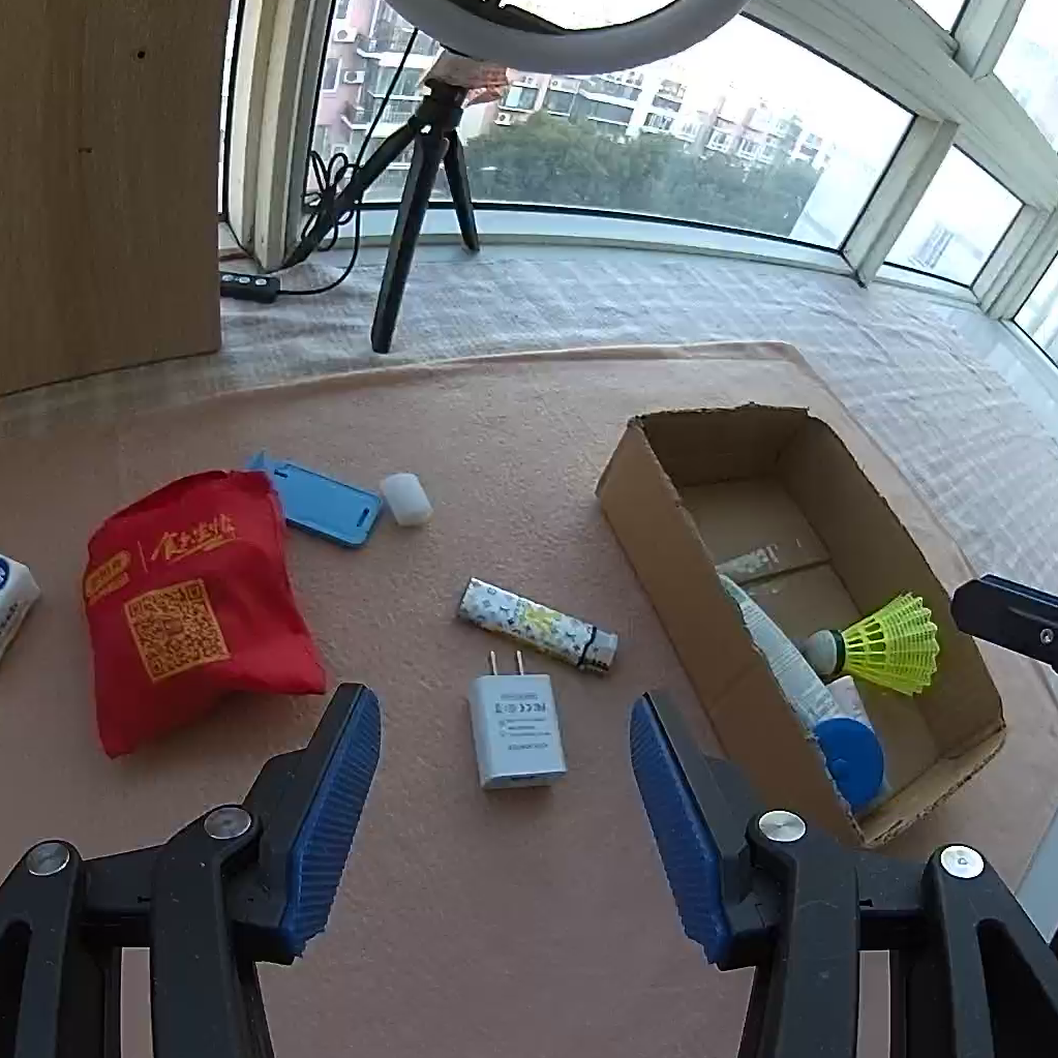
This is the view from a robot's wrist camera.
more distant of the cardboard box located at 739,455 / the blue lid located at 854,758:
the cardboard box
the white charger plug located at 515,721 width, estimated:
3.7 cm
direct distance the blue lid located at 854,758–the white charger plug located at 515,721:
16.4 cm
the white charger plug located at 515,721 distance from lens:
26.4 cm
